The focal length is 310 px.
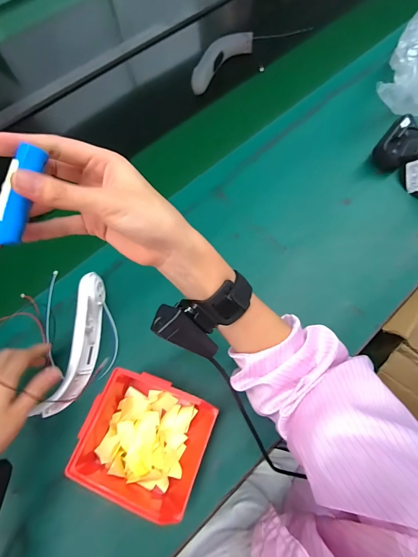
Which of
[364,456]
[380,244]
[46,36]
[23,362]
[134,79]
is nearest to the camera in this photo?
[364,456]

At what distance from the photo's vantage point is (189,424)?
39.6 cm

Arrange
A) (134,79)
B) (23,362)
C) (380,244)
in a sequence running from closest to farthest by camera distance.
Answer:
(23,362) → (380,244) → (134,79)

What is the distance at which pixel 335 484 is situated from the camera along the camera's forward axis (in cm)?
22.8

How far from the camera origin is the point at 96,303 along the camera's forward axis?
1.466ft

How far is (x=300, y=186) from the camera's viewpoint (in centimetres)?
57.2

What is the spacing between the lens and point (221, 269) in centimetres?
27.8

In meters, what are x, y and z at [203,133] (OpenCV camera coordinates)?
(-0.012, -0.332, 0.707)

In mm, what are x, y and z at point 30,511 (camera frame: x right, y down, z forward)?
(-216, 282, 373)

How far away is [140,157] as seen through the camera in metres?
0.644

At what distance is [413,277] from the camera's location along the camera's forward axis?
47.0 centimetres

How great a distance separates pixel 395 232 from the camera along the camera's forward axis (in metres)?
0.506

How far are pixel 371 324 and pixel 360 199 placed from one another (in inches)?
9.13

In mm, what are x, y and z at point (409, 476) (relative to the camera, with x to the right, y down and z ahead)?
(136, 134, 209)

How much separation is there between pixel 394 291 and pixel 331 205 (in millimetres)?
183

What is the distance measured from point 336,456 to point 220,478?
0.613ft

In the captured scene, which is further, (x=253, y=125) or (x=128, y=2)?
(x=128, y=2)

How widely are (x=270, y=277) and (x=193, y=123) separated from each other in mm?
409

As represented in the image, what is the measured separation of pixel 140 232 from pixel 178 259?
0.043 m

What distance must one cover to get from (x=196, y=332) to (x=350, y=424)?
6.08 inches

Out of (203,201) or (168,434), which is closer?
(168,434)

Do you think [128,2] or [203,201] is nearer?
[203,201]

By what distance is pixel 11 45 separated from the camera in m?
1.350
